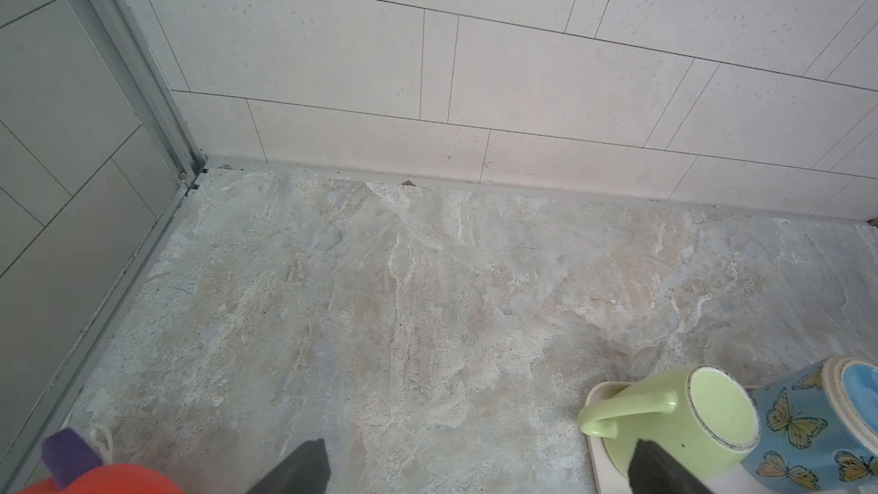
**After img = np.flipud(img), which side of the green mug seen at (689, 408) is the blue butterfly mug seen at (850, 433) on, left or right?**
right

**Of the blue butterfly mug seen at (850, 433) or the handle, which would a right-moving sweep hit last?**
the blue butterfly mug

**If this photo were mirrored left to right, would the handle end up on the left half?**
yes

